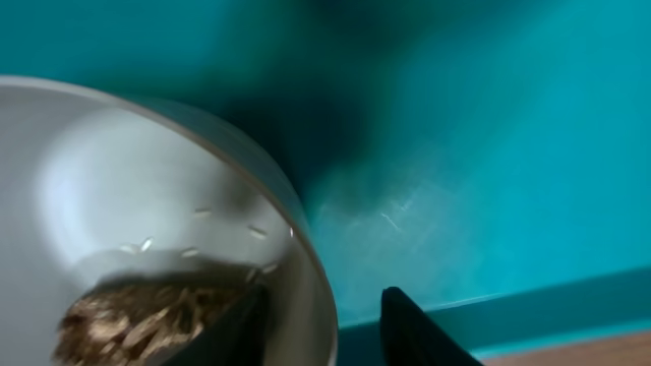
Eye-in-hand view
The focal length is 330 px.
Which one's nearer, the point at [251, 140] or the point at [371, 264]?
point at [251, 140]
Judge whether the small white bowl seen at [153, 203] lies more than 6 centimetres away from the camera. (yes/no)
Yes.
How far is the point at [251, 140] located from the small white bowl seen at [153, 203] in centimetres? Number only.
4.4
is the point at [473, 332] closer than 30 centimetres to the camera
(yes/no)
Yes.
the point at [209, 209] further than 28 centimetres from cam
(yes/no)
No.
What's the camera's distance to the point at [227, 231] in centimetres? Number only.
12.0
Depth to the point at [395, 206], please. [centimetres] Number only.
11.8
